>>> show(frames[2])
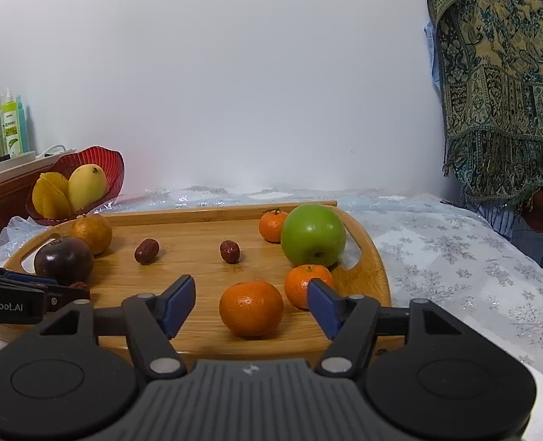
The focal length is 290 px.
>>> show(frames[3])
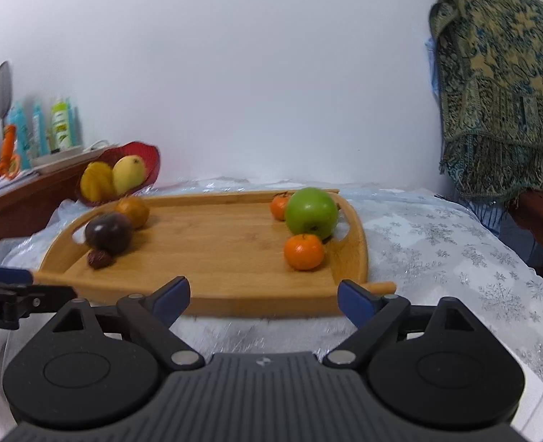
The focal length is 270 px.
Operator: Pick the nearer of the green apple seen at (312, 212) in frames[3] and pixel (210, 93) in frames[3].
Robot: green apple seen at (312, 212) in frames[3]
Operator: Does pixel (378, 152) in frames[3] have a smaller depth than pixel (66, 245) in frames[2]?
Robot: No.
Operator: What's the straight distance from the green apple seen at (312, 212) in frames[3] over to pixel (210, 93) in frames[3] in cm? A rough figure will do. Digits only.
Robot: 53
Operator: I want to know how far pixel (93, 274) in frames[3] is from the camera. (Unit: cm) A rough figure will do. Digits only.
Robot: 24
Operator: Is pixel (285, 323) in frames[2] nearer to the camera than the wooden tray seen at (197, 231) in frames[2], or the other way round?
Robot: pixel (285, 323) in frames[2]
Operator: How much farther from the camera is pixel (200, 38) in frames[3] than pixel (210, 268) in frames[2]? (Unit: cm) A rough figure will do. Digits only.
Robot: 30
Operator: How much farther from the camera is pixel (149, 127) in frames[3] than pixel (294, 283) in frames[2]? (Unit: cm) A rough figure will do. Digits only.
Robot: 49
